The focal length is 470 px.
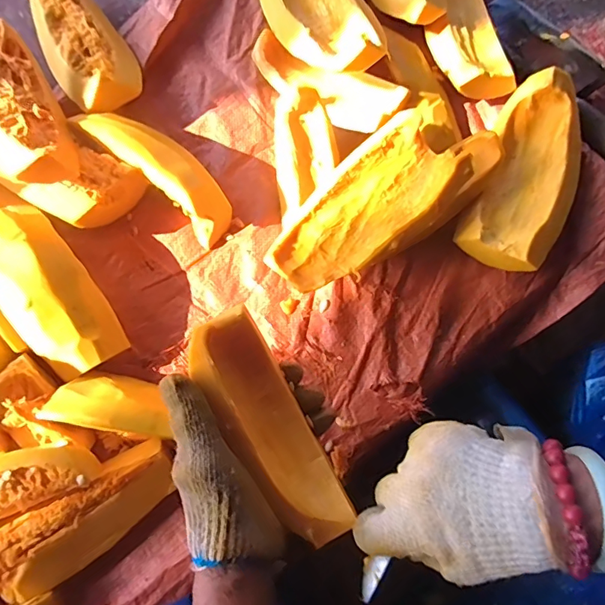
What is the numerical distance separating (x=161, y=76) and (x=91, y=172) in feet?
0.504

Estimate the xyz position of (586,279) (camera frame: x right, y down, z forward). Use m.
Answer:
(0.285, -0.022, 0.454)

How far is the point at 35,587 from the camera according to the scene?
0.368m

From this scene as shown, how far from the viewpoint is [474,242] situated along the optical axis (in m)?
0.434

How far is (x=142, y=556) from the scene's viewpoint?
39.4 centimetres

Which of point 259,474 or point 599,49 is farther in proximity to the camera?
point 599,49

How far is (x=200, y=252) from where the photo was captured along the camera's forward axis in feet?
1.544

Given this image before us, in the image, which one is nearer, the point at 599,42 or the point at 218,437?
the point at 218,437

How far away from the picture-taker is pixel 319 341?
44.6cm

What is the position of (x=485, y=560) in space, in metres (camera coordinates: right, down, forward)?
(0.110, 0.155, 0.263)

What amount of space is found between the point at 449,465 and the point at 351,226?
23.0cm

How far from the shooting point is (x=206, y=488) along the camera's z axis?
0.960 feet

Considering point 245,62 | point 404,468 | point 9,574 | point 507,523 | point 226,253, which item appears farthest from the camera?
point 245,62

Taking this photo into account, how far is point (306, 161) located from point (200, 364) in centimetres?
25.3

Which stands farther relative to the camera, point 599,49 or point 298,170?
point 599,49

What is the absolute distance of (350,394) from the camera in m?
0.434

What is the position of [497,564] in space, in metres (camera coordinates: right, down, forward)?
(0.117, 0.157, 0.263)

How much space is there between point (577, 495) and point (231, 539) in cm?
21.1

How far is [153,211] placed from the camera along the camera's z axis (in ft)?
1.584

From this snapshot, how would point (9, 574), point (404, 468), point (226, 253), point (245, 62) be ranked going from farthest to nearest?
1. point (245, 62)
2. point (226, 253)
3. point (9, 574)
4. point (404, 468)

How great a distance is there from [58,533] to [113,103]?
38.2 cm

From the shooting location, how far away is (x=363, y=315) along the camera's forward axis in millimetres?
450

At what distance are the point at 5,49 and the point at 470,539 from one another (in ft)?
1.800
